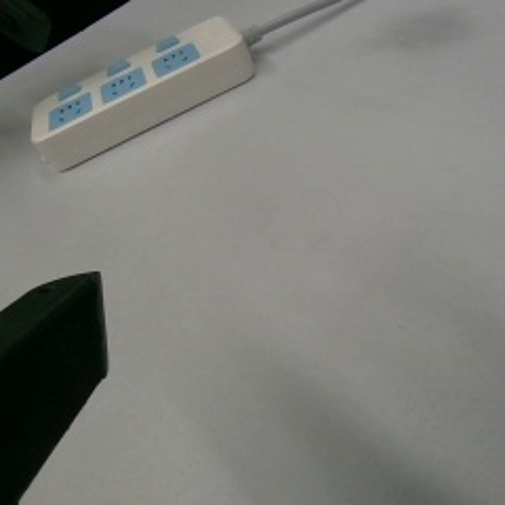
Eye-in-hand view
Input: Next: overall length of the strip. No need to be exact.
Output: Maybe 0.16 m.
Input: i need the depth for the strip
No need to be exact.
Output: 0.31 m or so.
